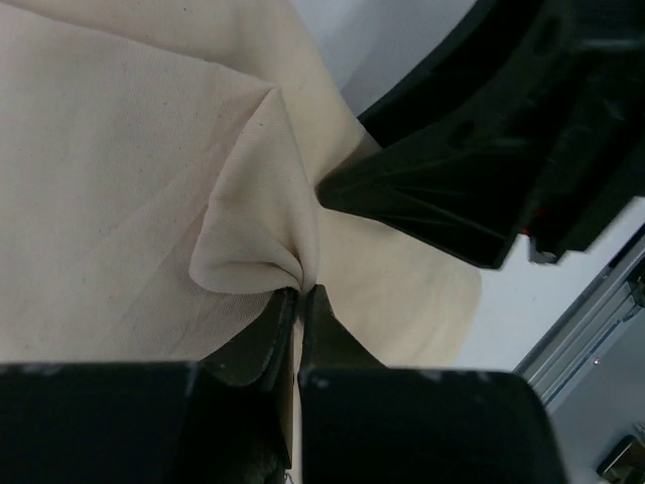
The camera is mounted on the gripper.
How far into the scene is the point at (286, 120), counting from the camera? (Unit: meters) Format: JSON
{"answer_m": 0.145}
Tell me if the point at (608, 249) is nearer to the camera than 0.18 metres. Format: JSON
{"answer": false}
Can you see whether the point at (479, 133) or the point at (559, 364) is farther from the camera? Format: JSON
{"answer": "point at (559, 364)"}
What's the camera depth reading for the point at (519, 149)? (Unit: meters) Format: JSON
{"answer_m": 0.112}
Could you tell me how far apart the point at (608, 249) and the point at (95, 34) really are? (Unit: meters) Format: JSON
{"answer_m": 0.438}
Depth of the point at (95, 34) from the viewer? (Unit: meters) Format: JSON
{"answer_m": 0.131}
